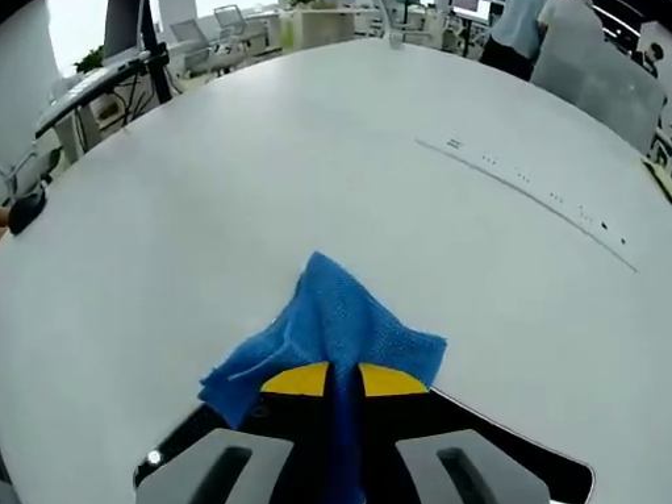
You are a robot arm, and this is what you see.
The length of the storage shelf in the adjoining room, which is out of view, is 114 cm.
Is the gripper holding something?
Yes, the gripper is holding a piece of fabric.
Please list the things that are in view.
In view are a gripper with yellow-marked tips, a blue cloth, a white tabletop, office chairs, a plant, monitors and people in the background.
Please determine how far apart the point at (x=288, y=155) and the blue cleaning cloth at (x=328, y=327) are. Round it.
20 cm.
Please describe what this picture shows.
The picture shows a gripper with yellow-marked tips holding a blue cloth over a white tabletop, with an office containing chairs and people in the background.
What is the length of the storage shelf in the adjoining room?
The storage shelf in the adjoining room is 114 cm long.
